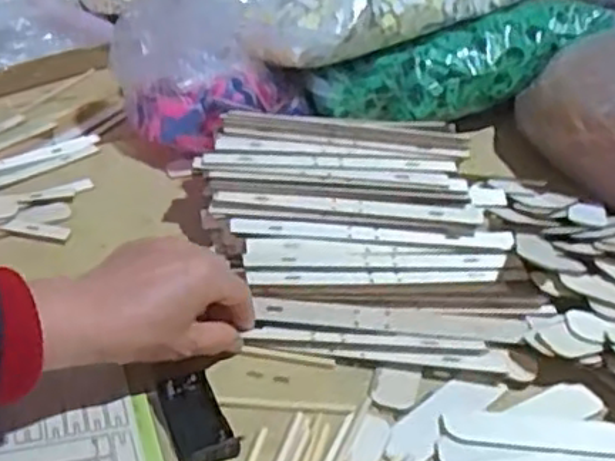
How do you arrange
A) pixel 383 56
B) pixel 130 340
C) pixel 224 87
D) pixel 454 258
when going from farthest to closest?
pixel 383 56
pixel 224 87
pixel 454 258
pixel 130 340

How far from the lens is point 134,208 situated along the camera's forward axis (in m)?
0.672

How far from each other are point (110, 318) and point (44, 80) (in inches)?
21.53

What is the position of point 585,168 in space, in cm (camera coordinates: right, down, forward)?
(22.8, -5.6, 72.4)

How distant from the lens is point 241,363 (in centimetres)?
54.3

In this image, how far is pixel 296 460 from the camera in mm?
478

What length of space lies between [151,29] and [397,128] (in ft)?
0.844

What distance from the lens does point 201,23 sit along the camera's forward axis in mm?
716

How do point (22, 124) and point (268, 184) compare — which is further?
point (22, 124)

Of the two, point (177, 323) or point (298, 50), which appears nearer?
point (177, 323)

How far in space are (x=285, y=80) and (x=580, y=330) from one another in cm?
33.0

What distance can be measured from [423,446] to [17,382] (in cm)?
23.4

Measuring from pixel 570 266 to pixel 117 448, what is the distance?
337 millimetres

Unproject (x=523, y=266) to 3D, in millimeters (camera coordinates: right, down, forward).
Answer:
(147, 23, 607)

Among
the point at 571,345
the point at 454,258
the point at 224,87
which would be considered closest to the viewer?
the point at 571,345

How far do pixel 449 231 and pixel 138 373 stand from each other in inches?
10.15

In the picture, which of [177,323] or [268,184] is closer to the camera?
[177,323]

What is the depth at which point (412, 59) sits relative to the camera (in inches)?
30.99

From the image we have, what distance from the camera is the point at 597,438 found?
0.516 metres

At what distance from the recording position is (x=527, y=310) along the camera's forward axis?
58.0 centimetres

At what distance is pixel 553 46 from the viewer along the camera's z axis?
0.810 meters

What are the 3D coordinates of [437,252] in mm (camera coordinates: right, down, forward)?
(90, 14, 613)

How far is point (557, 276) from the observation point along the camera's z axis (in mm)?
598
